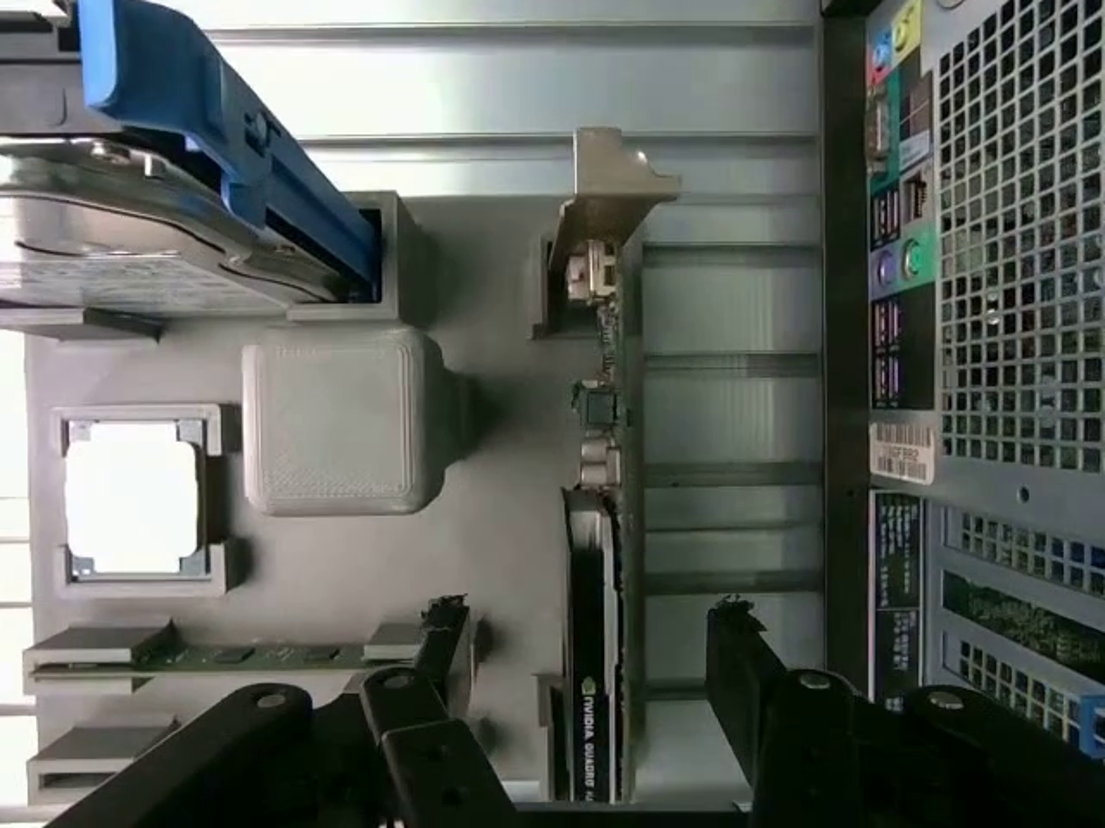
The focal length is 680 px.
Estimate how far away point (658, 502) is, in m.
0.247
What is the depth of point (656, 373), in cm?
24.6
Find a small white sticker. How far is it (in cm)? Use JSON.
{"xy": [903, 447], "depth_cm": 20.9}
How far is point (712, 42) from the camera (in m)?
0.241
